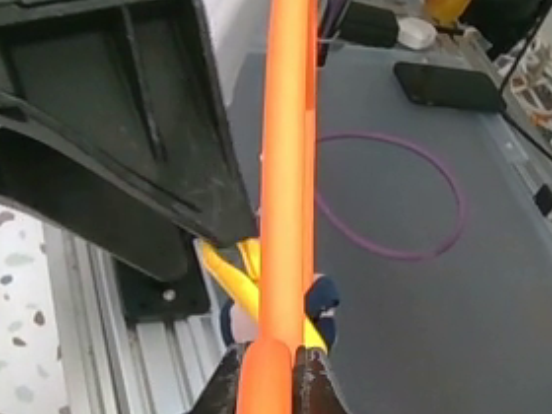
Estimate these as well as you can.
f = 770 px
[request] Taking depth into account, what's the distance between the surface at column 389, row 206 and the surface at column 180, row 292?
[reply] 26.9 cm.
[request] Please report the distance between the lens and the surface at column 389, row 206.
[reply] 79.6 cm.
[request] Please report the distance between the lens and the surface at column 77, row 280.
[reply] 61.5 cm.
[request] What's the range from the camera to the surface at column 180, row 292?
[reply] 62.3 cm.
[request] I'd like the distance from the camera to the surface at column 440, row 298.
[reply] 72.6 cm.
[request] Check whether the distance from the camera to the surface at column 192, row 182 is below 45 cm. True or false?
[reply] True.
